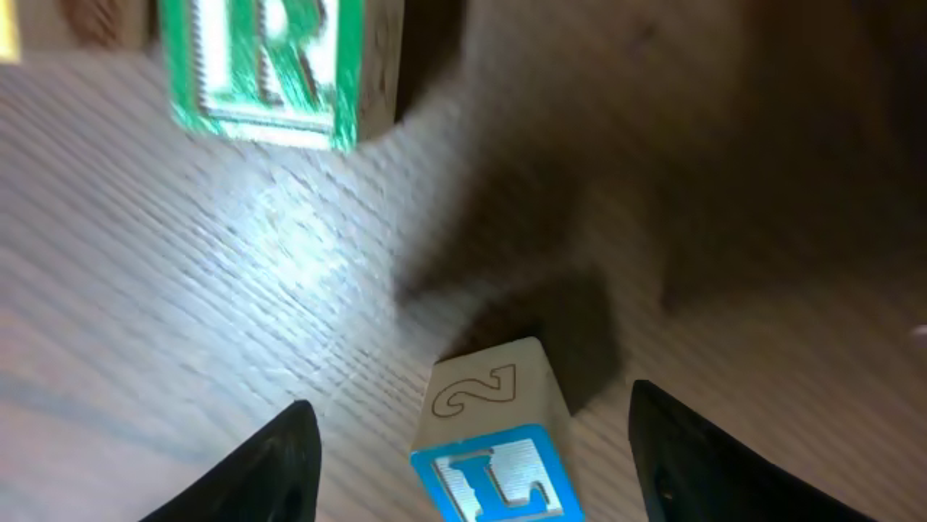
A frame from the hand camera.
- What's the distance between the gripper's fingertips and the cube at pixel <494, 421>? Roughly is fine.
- Around 8 millimetres to the cube at pixel <494, 421>.
